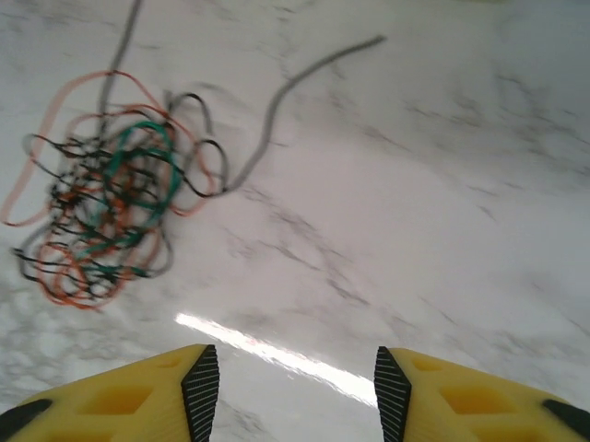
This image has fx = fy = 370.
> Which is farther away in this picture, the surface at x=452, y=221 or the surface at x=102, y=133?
surface at x=102, y=133
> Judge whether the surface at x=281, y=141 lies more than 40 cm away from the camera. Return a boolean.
false
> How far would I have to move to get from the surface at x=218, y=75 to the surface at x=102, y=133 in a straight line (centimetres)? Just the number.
10.9
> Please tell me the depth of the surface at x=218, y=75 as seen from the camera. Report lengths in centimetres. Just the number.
26.4
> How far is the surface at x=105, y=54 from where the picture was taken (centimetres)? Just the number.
28.8
